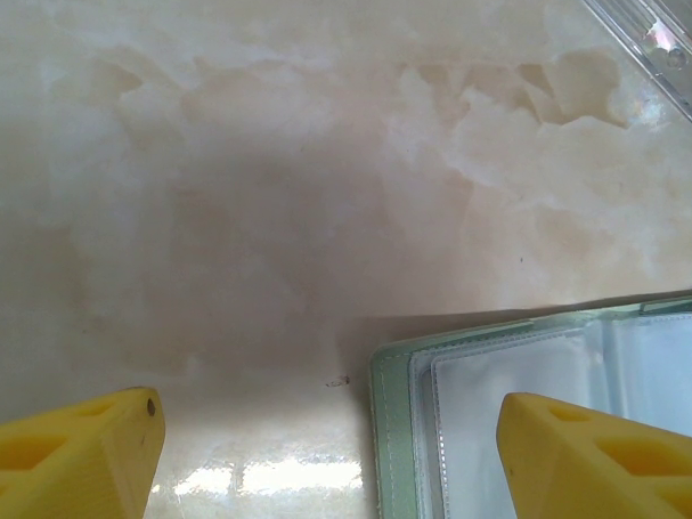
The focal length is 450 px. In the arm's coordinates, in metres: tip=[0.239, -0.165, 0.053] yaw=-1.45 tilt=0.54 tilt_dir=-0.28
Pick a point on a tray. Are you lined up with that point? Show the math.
Tray: at (643, 29)
Going straight down, the gripper lands at: (299, 368)
Offset right in the image ≈ 0.124 m
Offset up in the image ≈ 0.117 m
Image right, in the arm's axes = (cos(yaw), sin(yaw)) = (cos(-1.45), sin(-1.45)) = (0.121, -0.993)
Image up, in the arm's axes = (-sin(yaw), cos(yaw)) = (0.993, 0.121)
Move = offset right × image right + offset up × image up = 0.124 × (0.121, -0.993) + 0.117 × (0.993, 0.121) = (0.131, -0.109) m
New position = tip + move = (0.239, -0.165) + (0.131, -0.109) = (0.370, -0.274) m
Distance to move = √(0.131² + (-0.109)²) = 0.170 m
Lined up (within 0.02 m)? 0.170 ≥ 0.02, so no
